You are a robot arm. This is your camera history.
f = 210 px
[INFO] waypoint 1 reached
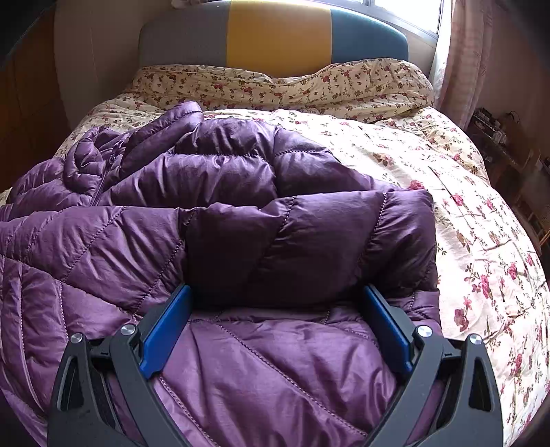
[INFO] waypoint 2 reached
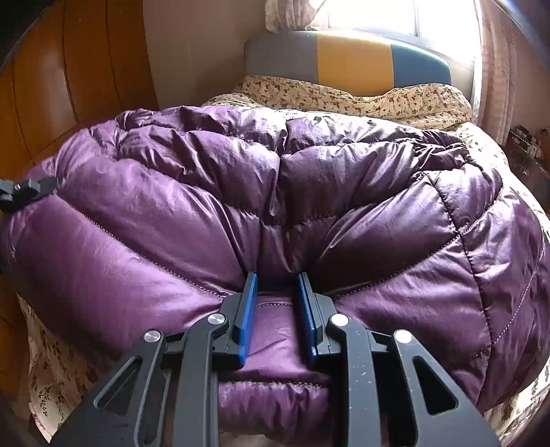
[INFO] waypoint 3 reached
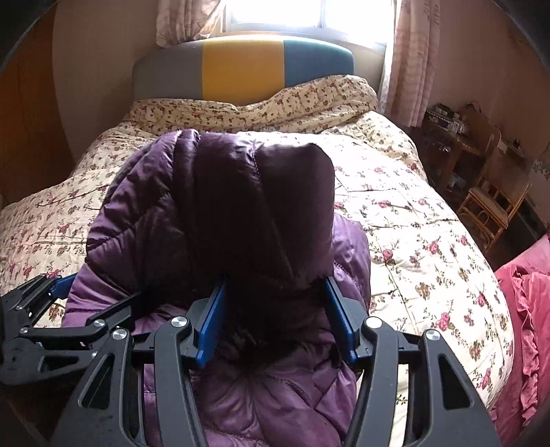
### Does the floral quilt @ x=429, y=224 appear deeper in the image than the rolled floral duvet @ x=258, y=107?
No

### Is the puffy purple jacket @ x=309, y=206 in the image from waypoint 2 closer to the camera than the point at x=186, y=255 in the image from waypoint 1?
No

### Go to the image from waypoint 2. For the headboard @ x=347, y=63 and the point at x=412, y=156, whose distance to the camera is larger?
headboard @ x=347, y=63

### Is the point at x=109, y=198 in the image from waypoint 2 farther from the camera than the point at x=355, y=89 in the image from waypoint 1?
No

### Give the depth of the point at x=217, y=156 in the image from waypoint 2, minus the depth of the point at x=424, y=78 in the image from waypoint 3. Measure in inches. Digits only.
-24.6

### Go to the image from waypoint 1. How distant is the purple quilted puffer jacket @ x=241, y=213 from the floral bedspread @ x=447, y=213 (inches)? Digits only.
7.4

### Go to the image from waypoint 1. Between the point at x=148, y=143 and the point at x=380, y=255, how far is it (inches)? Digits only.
7.2

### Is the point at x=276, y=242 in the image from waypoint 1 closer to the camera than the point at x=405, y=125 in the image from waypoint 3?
Yes

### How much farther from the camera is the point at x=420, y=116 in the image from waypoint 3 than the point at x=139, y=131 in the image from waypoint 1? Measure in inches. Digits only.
32.6

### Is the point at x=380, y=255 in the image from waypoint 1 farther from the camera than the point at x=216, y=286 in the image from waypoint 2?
No

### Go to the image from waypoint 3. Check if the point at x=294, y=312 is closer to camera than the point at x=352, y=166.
Yes

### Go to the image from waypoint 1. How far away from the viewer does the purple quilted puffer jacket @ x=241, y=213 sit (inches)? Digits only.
3.6

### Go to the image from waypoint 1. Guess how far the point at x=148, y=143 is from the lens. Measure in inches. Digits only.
5.6

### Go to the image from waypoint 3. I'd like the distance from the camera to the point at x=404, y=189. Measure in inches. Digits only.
14.6

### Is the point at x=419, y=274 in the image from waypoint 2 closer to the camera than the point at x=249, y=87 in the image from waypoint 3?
Yes

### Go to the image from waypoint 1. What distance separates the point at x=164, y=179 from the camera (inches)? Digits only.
4.8

